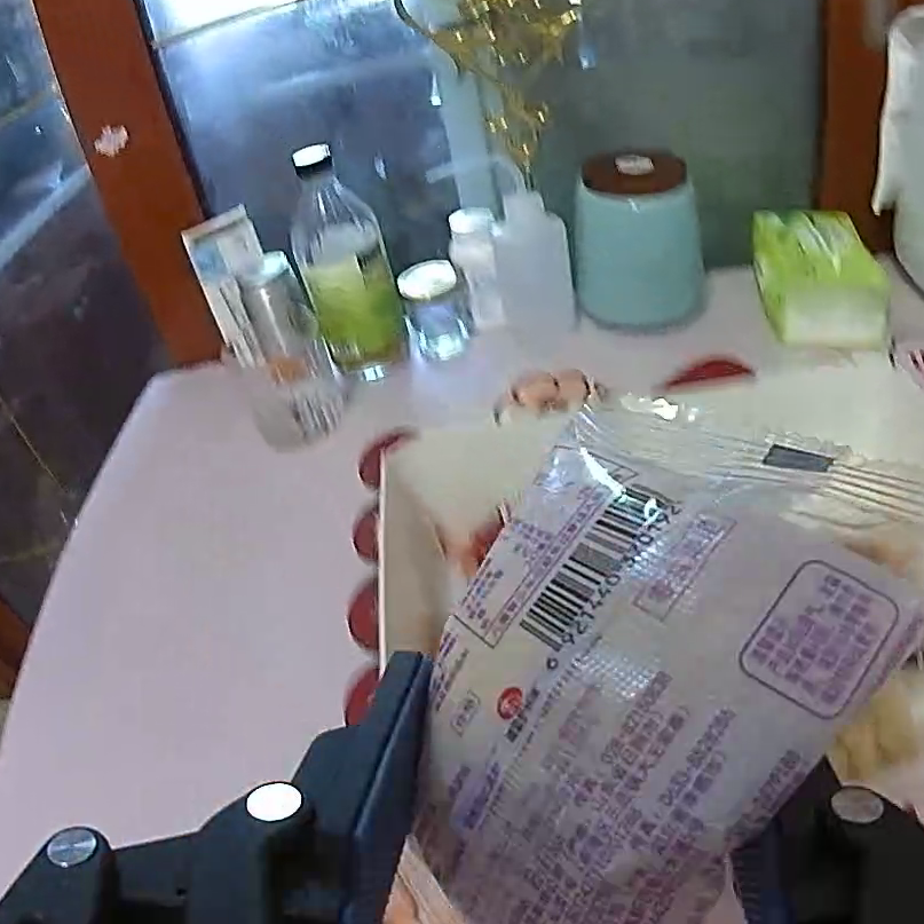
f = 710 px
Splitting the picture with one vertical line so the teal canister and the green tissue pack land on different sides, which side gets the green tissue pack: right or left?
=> right
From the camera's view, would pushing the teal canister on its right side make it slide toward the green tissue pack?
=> no
